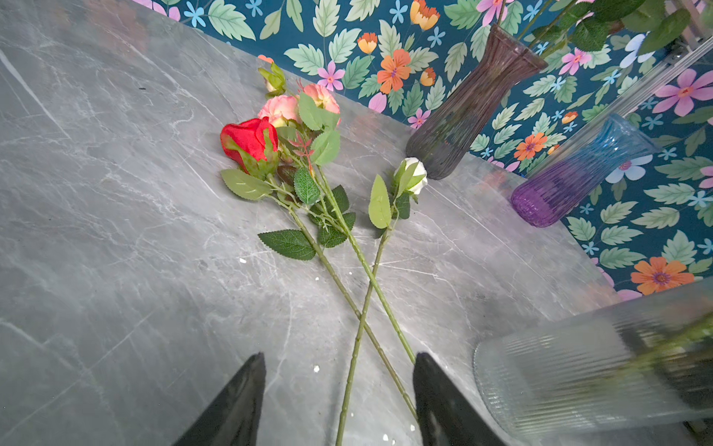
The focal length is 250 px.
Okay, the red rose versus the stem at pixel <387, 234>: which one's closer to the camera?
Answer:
the red rose
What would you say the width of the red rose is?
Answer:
5.5 cm
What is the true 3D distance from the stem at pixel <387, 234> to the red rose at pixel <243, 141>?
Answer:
18.2 cm
